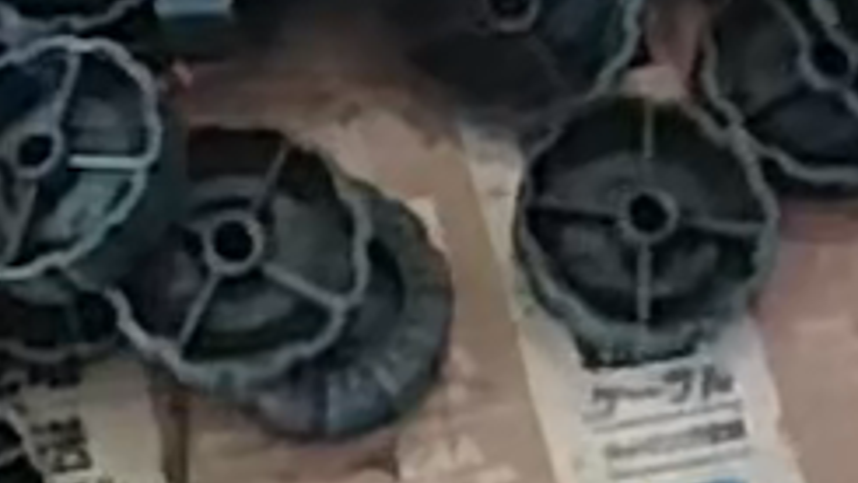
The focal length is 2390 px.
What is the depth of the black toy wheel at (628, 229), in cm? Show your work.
Edge pixels: (630, 92), (630, 366)
Real span ≈ 4.3 cm
Apparent span = 366 - 92 = 274 px
Depth = focal length × real span / apparent span = 2390 × 4.3 / 274 = 37.5 cm
